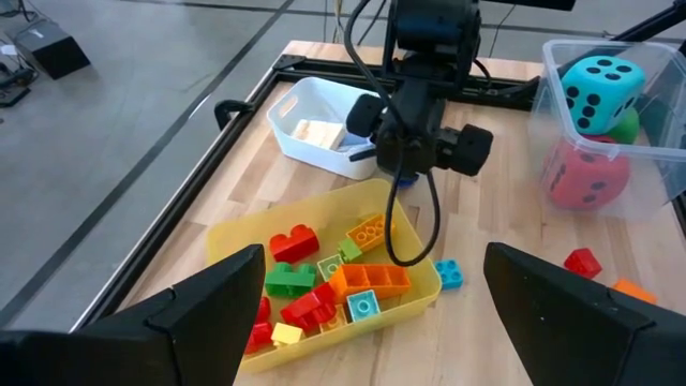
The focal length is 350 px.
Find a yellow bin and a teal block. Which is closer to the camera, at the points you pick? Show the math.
Yellow bin: at (332, 212), depth ~ 51.3 cm
Teal block: at (362, 305), depth ~ 40.2 cm
Comparison: 40.2 < 51.3
Closer: teal block
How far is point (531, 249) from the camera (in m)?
0.484
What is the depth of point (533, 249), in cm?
48.4
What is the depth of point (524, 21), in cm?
280.1
